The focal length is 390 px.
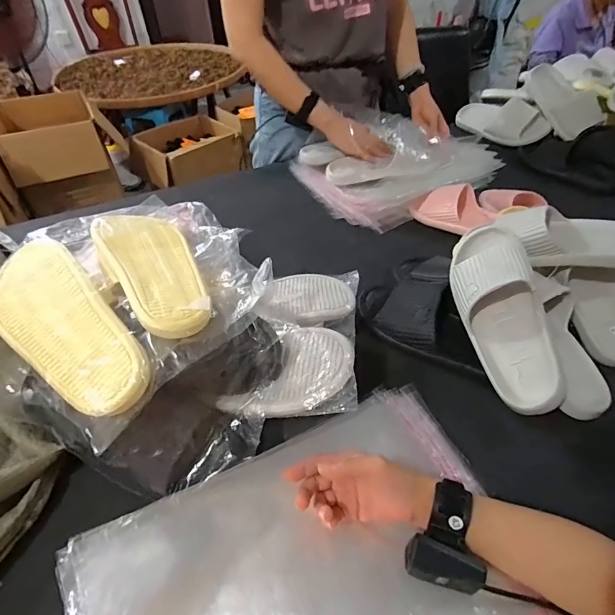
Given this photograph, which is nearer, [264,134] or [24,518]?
[24,518]

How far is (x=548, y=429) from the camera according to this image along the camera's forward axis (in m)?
0.843

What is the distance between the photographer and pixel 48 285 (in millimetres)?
444

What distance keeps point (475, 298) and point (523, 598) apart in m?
0.328

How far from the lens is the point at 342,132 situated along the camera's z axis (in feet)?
2.817

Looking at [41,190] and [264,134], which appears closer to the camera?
[264,134]

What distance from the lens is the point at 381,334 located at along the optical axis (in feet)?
1.916

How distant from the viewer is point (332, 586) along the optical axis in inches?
14.23

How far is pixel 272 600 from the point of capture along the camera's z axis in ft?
1.165

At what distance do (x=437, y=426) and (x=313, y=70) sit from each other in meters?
0.834

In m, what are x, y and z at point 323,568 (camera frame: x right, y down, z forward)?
(0.016, 0.253, 0.371)

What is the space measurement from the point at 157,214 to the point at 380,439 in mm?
436

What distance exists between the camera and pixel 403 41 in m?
0.987

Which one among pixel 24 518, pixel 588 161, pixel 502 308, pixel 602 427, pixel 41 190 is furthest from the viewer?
pixel 41 190

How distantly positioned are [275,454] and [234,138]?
84.75 inches

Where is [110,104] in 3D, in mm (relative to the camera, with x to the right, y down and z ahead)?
(-1157, -1196, 2384)

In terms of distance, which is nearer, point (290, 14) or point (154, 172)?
point (290, 14)

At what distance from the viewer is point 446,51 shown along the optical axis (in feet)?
5.307

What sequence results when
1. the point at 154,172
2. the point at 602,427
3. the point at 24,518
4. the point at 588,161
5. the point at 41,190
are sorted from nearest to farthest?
1. the point at 24,518
2. the point at 602,427
3. the point at 588,161
4. the point at 41,190
5. the point at 154,172

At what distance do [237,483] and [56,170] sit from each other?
1916 mm

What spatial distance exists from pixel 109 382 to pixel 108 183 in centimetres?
194.4

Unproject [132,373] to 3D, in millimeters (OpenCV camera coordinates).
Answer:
(-166, 63, 377)

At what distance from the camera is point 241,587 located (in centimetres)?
36.3
